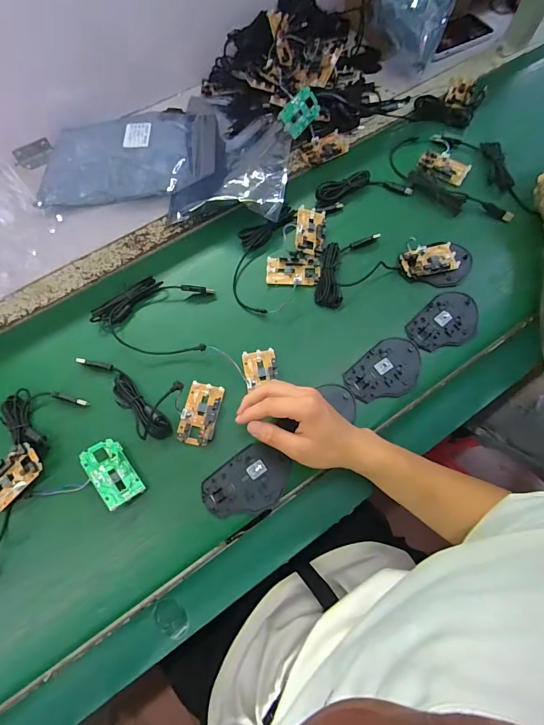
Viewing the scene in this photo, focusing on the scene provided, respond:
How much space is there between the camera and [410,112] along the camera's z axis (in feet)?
2.331

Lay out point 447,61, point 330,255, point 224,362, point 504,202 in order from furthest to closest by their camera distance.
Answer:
point 447,61
point 504,202
point 330,255
point 224,362

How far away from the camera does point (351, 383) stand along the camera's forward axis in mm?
503

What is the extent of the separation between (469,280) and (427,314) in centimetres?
10.3

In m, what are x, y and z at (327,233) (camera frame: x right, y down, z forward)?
(0.087, -0.202, 0.588)

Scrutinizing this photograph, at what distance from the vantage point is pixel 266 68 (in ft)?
2.235

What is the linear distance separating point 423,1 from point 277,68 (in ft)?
0.860

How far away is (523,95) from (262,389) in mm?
804

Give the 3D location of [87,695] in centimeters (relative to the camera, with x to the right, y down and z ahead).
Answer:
(-19.1, 34.5, 39.0)

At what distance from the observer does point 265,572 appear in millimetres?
437

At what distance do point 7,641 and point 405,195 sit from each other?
807 mm

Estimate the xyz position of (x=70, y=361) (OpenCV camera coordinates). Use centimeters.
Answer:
(-27.2, -0.1, 50.9)

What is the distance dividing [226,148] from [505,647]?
0.719m

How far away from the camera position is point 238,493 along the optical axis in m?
0.454

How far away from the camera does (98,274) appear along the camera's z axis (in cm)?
56.7

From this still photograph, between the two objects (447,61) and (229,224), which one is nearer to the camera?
(229,224)

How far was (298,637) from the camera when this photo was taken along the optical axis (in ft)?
1.589

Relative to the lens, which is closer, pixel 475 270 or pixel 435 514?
pixel 435 514

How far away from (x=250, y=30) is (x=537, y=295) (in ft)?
2.234

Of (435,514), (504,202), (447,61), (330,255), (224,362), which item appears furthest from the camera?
(447,61)

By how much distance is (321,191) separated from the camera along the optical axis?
608mm

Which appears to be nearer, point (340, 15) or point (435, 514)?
point (435, 514)

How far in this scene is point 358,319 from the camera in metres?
0.535
